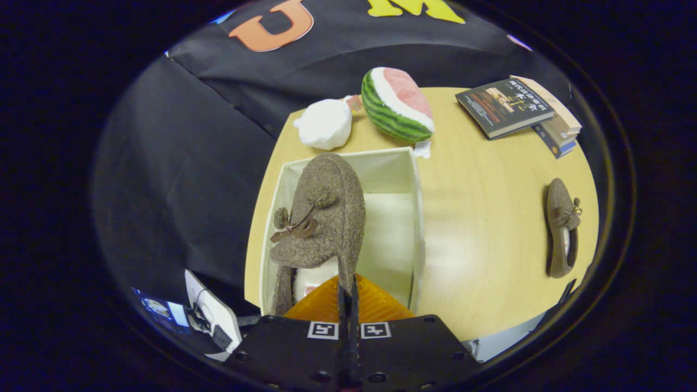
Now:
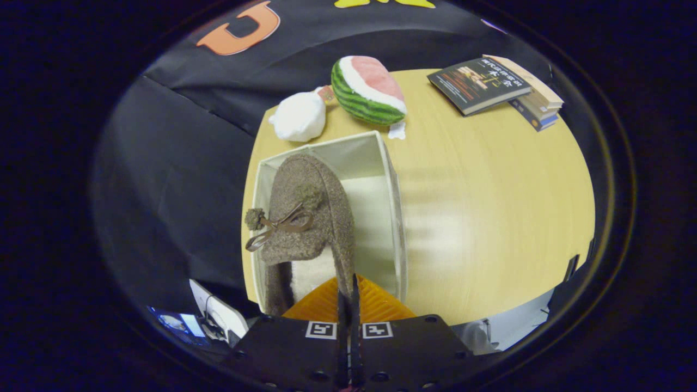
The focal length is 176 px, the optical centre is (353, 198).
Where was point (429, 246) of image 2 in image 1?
[441, 268]
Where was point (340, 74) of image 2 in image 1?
[371, 85]
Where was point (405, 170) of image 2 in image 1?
[427, 189]
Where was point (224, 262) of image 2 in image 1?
[225, 259]
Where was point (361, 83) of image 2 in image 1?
[393, 96]
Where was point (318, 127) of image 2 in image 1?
[343, 136]
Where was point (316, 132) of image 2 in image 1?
[341, 141]
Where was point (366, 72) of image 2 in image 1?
[398, 86]
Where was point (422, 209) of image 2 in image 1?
[440, 229]
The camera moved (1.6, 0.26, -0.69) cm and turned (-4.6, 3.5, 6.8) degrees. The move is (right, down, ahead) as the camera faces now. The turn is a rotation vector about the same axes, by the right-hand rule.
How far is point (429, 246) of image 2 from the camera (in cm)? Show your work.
In image 1: (441, 268)
Lens distortion: too large to triangulate
Estimated depth ≈ 29.2 cm
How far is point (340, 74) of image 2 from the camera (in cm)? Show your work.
In image 1: (371, 85)
Lens distortion: too large to triangulate
Estimated depth ≈ 29.5 cm
